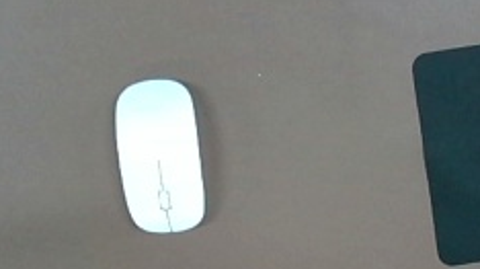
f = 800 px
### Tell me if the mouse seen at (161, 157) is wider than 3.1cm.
Yes

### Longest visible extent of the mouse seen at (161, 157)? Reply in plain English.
Along its longest axis, the mouse seen at (161, 157) measures 11.3cm.

